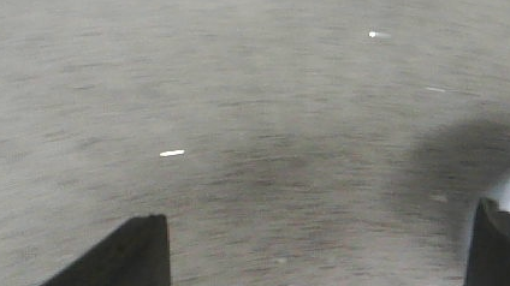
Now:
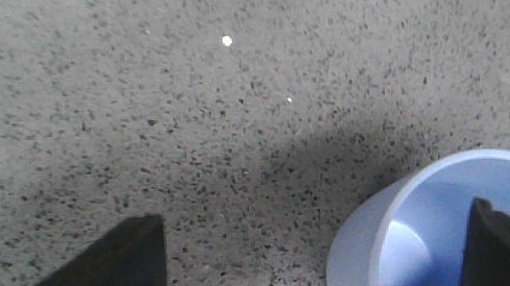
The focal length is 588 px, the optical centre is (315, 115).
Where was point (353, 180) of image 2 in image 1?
[489, 167]
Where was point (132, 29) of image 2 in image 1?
[300, 23]
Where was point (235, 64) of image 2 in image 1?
[385, 56]
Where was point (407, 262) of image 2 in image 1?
out of view
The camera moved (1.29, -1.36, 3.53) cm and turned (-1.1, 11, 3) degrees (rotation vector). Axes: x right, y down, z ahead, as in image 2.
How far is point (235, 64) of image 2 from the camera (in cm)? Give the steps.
Match in image 1: (385, 56)
Lens distortion: small
Without the rotation = (385, 56) rotated by (1.1, -11, -3) degrees = (268, 44)
Shift in x = 268 − 235 = 33 px
Pixels from centre = 268 − 315 = -47 px
Depth = (focal length × move right − pixels from centre × move ahead) / shift = (588 × 1.29 − (-47) × 3.53) / 33 = (758.52 − (-165.91)) / 33 = 924.43 / 33 = 28.0 cm
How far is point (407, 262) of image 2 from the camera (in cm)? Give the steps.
Match in image 1: out of view, so can't triangulate
Depth by eye ≈ 27.0 cm
